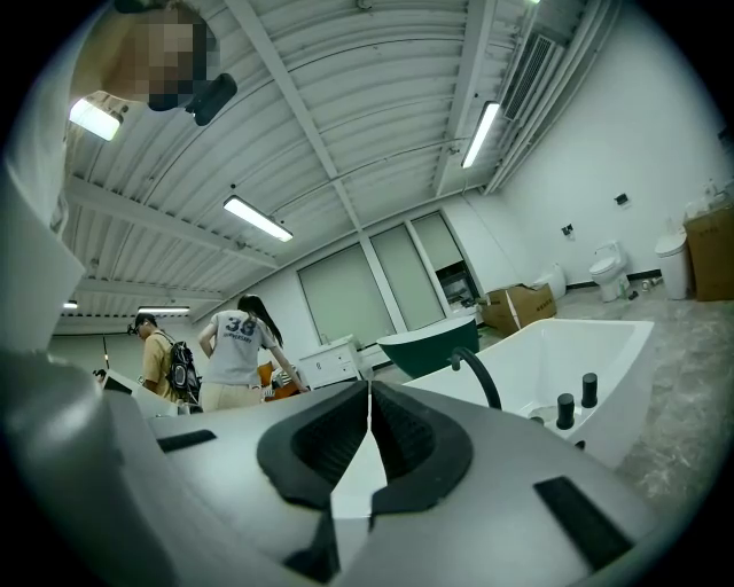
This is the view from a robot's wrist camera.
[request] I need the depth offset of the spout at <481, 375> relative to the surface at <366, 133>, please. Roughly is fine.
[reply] -1.3m
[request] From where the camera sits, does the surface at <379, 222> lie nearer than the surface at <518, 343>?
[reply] nope
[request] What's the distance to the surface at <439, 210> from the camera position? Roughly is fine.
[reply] 3.4m
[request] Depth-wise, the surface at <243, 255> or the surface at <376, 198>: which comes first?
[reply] the surface at <243, 255>
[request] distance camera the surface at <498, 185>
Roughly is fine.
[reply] 2.8m
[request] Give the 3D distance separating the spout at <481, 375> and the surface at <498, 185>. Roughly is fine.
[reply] 4.4m
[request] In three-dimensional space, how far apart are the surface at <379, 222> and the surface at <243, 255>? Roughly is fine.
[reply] 2.7m
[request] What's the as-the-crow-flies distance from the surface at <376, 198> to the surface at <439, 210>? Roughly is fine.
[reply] 1.5m
